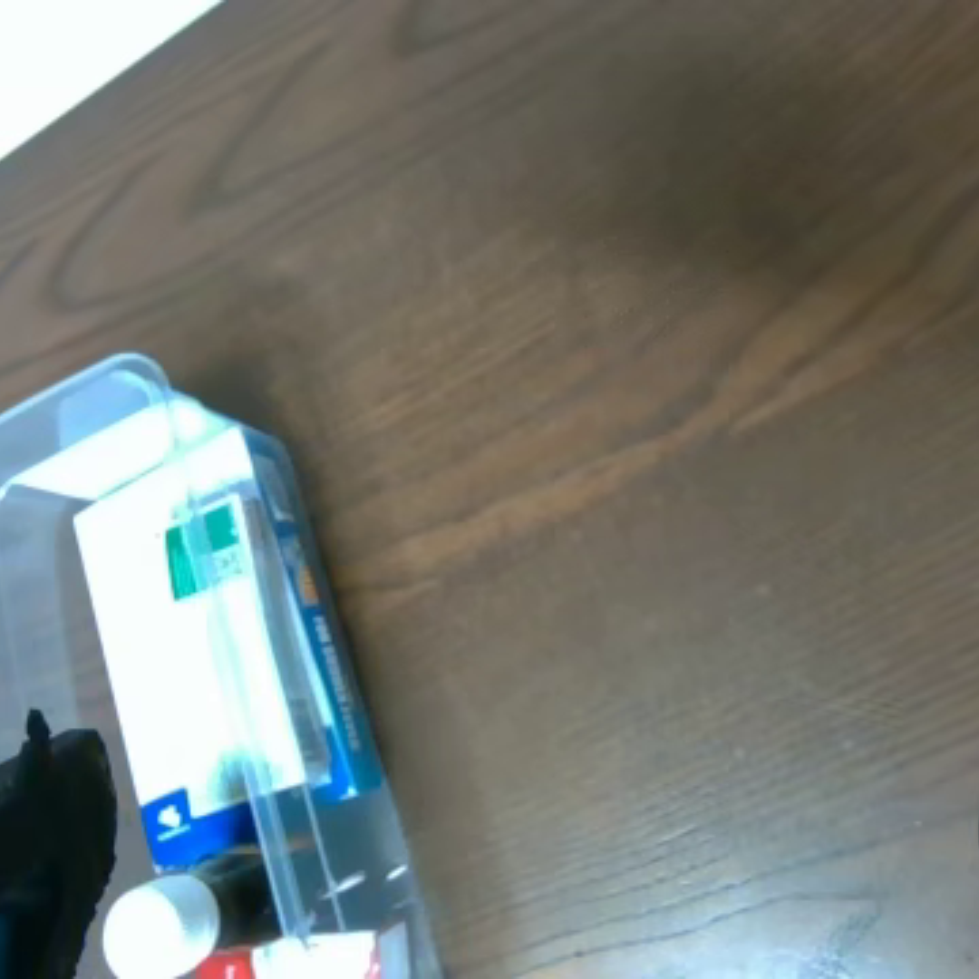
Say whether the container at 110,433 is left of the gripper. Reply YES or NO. YES
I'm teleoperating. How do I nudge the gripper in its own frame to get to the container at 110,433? left: 18.7 centimetres, down: 6.3 centimetres, forward: 27.4 centimetres
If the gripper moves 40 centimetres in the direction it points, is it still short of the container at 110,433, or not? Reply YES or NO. NO
